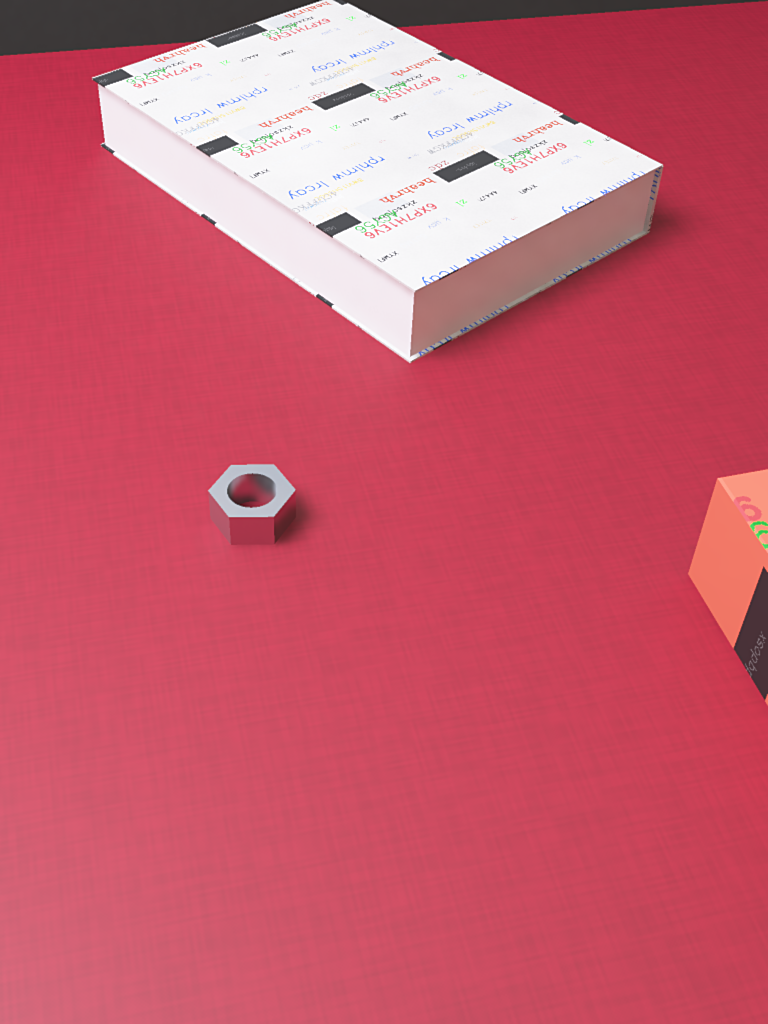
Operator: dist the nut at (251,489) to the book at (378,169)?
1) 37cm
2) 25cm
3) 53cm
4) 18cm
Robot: 4)
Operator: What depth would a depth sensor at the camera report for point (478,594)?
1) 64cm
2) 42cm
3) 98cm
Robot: 2)
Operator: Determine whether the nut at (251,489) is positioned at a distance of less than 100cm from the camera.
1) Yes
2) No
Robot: 1)
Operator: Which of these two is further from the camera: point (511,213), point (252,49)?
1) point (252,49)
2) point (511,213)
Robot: 1)
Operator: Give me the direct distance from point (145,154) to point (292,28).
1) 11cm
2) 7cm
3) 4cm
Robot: 1)
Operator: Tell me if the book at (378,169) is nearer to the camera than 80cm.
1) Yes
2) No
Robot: 1)
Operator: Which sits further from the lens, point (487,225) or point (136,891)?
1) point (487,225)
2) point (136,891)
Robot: 1)
